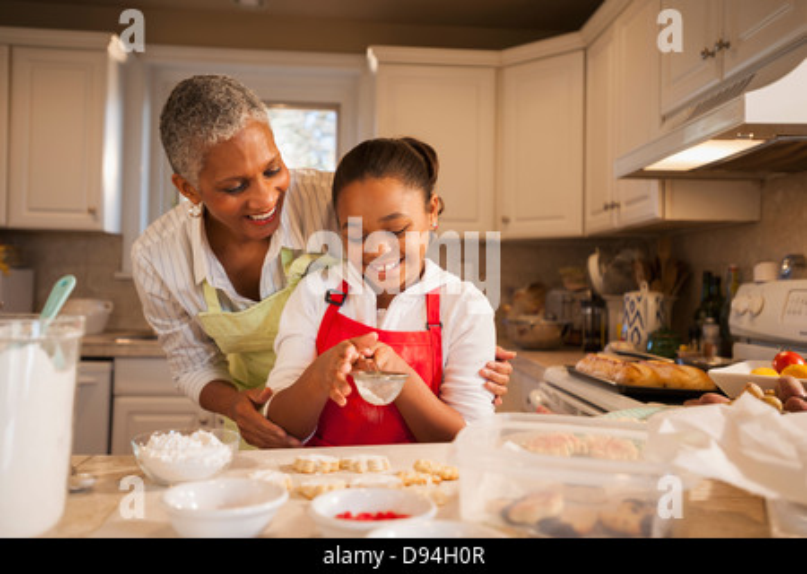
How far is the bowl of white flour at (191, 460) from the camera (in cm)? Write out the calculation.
Opposite edges: (134, 458), (238, 447)
Physical span ≈ 13.1 cm
Span in pixels = √((238 - 134)² + (458 - 447)²) = 105 px
Focal length ≈ 650 px
Depth = focal length × physical span / span in pixels = 650 × 13.1 / 105 = 81.1 cm
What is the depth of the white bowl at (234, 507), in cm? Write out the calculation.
Opposite edges: (162, 502), (286, 502)
Physical span ≈ 12.2 cm
Span in pixels = 286 - 162 = 124 px
Depth = focal length × physical span / span in pixels = 650 × 12.2 / 124 = 64.0 cm
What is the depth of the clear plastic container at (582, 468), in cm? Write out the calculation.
Opposite edges: (458, 478), (681, 479)
Physical span ≈ 21.6 cm
Span in pixels = √((681 - 458)² + (479 - 478)²) = 223 px
Depth = focal length × physical span / span in pixels = 650 × 21.6 / 223 = 63.0 cm
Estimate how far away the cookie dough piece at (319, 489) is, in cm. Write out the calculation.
Opposite edges: (299, 495), (342, 479)
Physical span ≈ 5.4 cm
Span in pixels = √((342 - 299)² + (495 - 479)²) = 46 px
Depth = focal length × physical span / span in pixels = 650 × 5.4 / 46 = 76.3 cm
